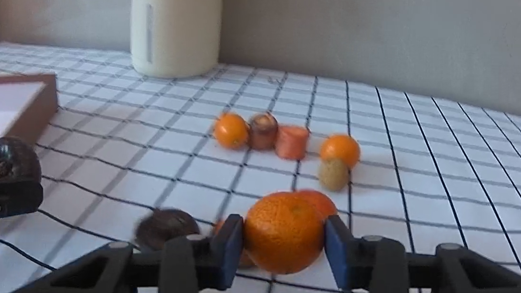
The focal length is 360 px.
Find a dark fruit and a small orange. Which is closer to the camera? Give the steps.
Dark fruit: pixel (8, 158), depth: about 14.8 cm
Small orange: pixel (341, 147), depth: about 30.4 cm
Compare the depths: 14.8 < 30.4
Answer: dark fruit
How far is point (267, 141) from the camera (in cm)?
33.5
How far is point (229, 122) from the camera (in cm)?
32.8
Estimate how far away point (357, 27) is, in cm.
53.4
